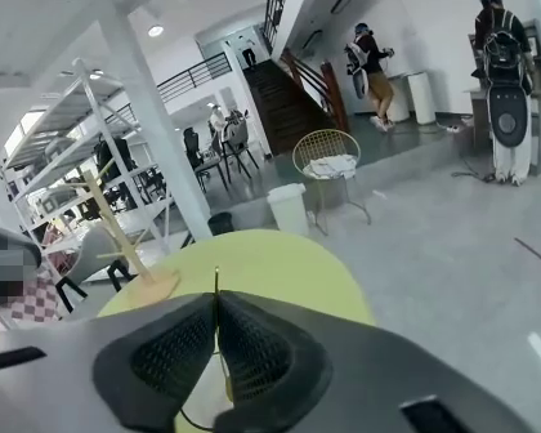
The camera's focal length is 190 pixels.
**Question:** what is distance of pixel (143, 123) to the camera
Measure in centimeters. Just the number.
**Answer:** 138.4

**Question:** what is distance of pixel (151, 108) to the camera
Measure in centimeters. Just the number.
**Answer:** 134.2

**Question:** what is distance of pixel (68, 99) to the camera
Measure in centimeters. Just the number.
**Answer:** 86.6

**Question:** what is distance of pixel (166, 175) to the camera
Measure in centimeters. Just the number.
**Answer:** 163.4

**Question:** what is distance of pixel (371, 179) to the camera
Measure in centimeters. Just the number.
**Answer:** 200.1

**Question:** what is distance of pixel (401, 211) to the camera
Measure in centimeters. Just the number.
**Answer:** 166.4

